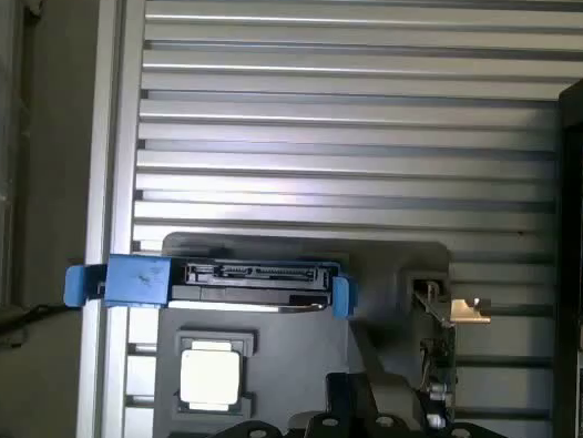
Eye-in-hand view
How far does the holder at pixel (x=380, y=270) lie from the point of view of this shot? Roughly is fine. 33 centimetres
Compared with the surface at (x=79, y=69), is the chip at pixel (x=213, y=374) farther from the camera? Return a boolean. false
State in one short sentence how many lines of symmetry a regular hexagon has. A regular hexagon has six lines of symmetry.
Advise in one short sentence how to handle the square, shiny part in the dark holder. Hold it gently by its edges and avoid touching any contacts underneath.
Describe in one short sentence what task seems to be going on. A robot seems to be handling or assembling computer parts held in a fixture.
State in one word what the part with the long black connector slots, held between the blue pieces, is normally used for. Storage
